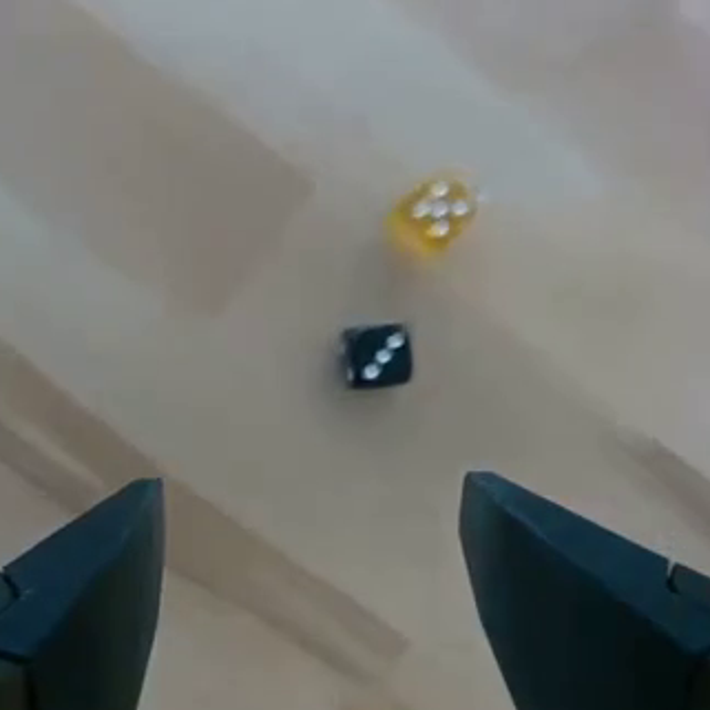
Looking at this photo, what's the depth of the yellow die seen at (434,215)?
A: 28.1 centimetres
B: 16.3 centimetres
B: 16.3 centimetres
To grasp the black die seen at (374,357), what opening width is needed?
1.5 centimetres
What's the as-the-crow-flies distance from the black die seen at (374,357) to the yellow die seen at (434,215)?
A: 3.6 centimetres
B: 1.8 centimetres
A: 3.6 centimetres
